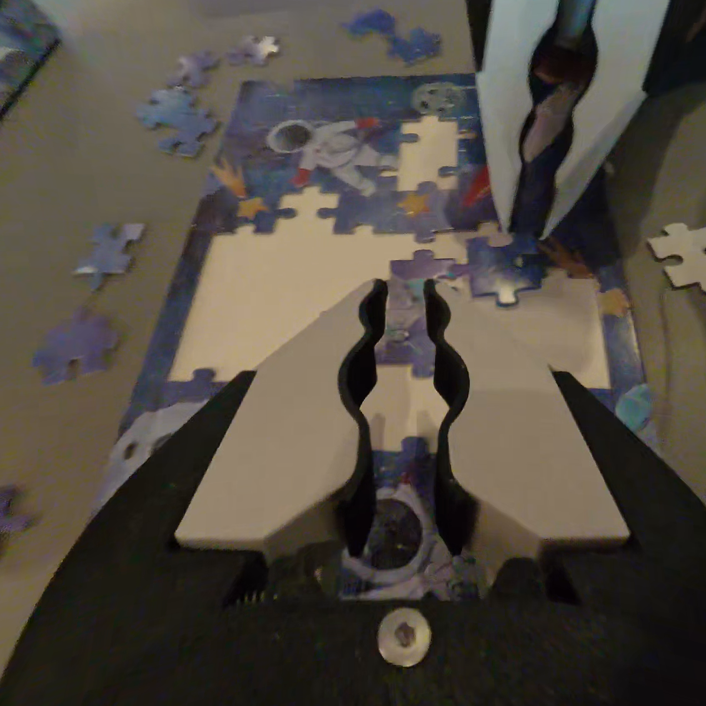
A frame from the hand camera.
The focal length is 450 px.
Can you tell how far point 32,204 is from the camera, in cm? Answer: Roughly 27.5 centimetres.
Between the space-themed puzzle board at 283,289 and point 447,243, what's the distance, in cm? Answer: Roughly 8.3 centimetres in a straight line.
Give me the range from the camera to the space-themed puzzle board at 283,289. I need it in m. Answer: It's roughly 0.219 metres from the lens.
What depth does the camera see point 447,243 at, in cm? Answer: About 21.2 centimetres from the camera.
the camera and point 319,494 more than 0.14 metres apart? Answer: No.
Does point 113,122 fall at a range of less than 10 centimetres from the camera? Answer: No.
